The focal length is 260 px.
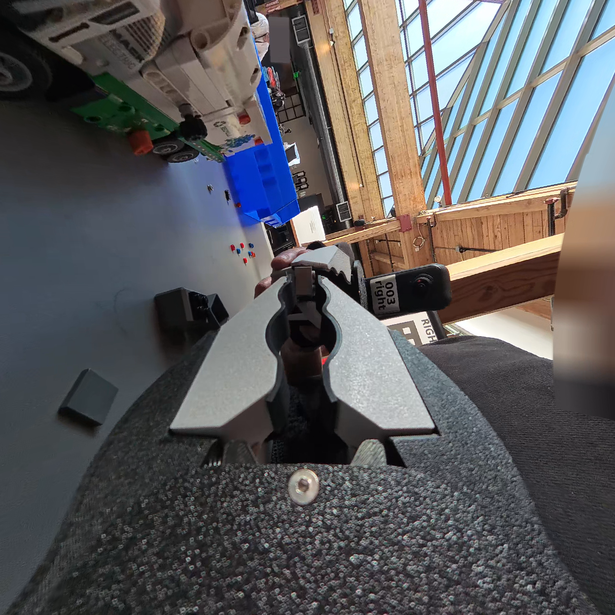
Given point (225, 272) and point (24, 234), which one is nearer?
point (24, 234)

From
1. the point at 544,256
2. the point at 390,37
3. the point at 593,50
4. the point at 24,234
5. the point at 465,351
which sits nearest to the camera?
the point at 24,234

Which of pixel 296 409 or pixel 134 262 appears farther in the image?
pixel 296 409

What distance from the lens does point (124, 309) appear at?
13.0cm

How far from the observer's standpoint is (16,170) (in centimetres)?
9.7

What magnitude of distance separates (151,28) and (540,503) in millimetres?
323

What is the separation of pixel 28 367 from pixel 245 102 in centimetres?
16.7

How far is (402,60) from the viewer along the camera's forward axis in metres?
4.520

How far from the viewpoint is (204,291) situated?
8.82 inches

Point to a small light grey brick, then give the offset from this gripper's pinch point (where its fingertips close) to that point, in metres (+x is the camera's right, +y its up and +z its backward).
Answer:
[303,287], offset (-0.002, -0.003, 0.008)

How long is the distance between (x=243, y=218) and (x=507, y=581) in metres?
0.498

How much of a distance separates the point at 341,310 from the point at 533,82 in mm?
6234

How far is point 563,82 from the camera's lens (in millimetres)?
3515

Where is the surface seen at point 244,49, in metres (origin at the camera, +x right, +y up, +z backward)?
(-0.028, 0.116, -0.116)

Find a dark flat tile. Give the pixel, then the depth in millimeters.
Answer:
(88, 396), 98 millimeters

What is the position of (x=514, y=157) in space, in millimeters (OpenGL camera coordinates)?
(3387, 2453, -4226)

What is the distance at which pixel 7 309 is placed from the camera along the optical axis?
0.269 ft

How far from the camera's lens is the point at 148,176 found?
18.5 cm

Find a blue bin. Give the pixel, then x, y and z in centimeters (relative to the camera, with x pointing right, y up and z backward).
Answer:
[263, 186], at (-7.8, 21.3, -45.5)

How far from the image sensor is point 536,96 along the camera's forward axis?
12.940 ft
